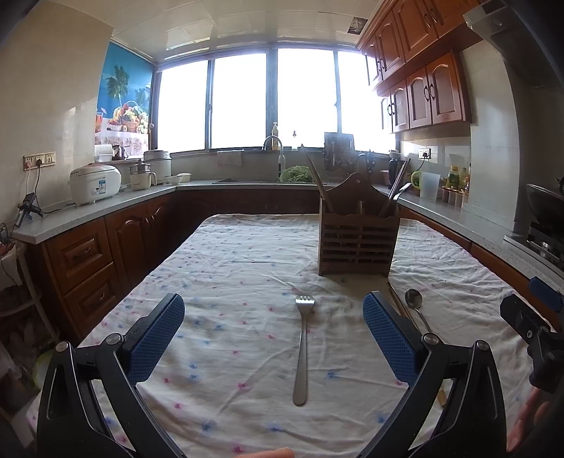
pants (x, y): No pants in this image.
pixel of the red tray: Can't see any red tray.
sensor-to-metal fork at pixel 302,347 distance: 223 millimetres.
